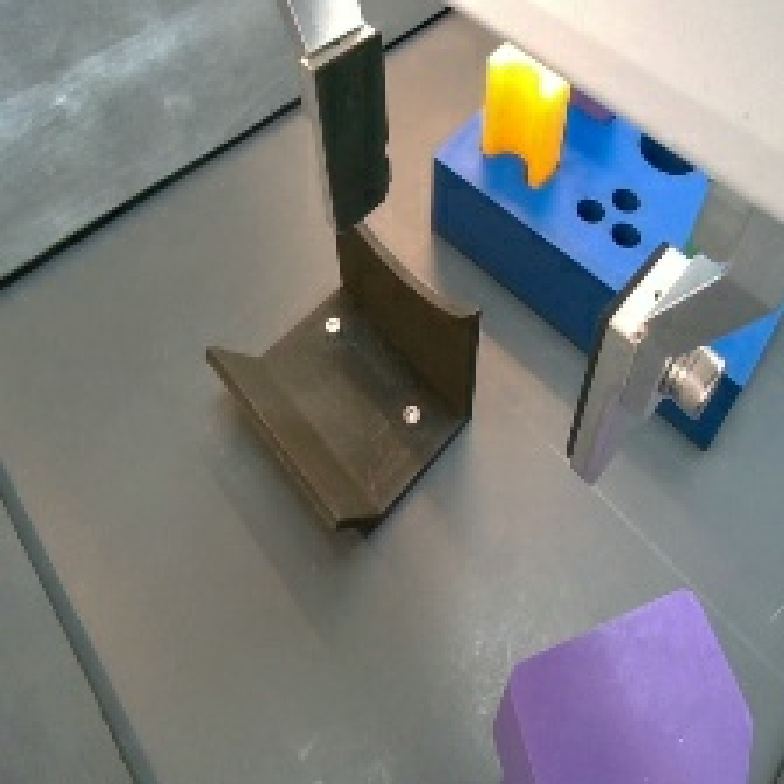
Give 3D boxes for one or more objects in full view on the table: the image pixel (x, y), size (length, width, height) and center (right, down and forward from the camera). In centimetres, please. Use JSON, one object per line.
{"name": "black plastic bracket", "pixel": [362, 393], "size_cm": [11.8, 10.4, 6.2], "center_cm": [-2.9, -0.5, 32.2]}

